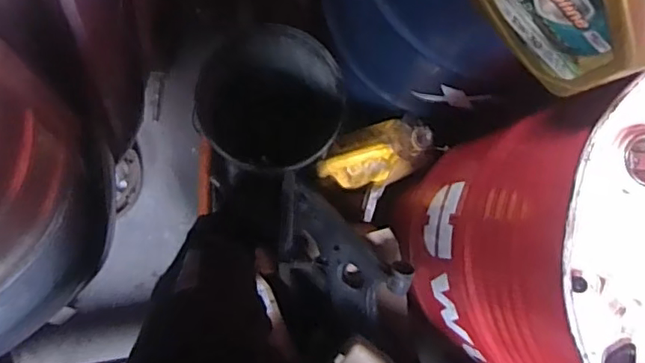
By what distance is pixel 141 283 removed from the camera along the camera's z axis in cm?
144.8

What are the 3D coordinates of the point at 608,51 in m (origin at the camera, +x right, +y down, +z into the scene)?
(0.274, -0.125, 0.556)

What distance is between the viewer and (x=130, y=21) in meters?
0.83

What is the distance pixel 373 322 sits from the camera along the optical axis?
124.5 cm

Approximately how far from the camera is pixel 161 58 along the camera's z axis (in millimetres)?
1500

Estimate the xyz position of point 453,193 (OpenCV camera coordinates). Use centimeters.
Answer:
(23.5, 2.2, 103.7)

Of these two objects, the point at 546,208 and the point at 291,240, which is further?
the point at 291,240

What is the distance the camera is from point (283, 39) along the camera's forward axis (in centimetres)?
123.7

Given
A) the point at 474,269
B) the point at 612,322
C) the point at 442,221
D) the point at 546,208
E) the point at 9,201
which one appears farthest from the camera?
the point at 442,221

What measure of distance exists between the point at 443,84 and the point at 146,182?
76.8cm

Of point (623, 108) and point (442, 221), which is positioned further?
point (442, 221)

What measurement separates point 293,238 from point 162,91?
55.3 centimetres

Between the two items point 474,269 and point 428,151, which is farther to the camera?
point 428,151

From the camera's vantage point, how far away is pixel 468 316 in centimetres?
100.4

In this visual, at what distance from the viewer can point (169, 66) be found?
151.3cm

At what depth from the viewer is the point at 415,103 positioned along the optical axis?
1.26 metres

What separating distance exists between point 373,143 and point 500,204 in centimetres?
40.8

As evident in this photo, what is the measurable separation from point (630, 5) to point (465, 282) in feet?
1.92

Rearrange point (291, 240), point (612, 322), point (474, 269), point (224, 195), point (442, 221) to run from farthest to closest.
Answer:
point (224, 195) → point (291, 240) → point (442, 221) → point (474, 269) → point (612, 322)

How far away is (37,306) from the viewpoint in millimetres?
667

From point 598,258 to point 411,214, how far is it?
0.58 metres

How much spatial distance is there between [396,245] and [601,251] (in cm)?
60.6

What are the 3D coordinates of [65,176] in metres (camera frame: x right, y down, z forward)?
(-0.278, -0.006, 0.615)
